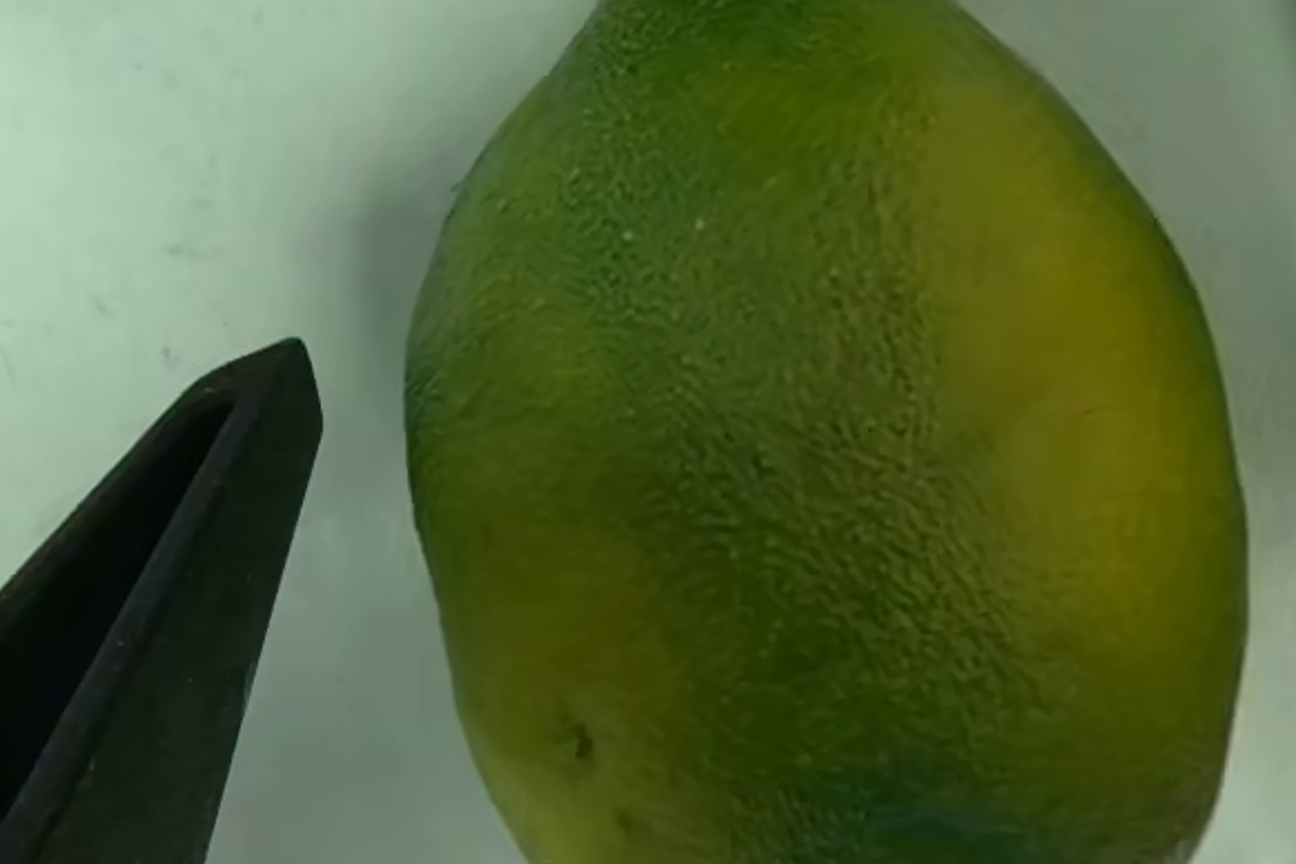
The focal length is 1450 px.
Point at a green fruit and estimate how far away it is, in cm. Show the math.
Location: (829, 497)
Opposite edges: (433, 577), (1221, 404)
Size in the image = √((1221 - 433)² + (577 - 404)²) = 807 px
Real size ≈ 5.5 cm
Distance from the camera = focal length × real size / size in the image = 1450 × 5.5 / 807 = 9.9 cm
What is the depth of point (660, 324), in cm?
9.1
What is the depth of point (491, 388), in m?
0.097
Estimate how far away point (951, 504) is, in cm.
9.0
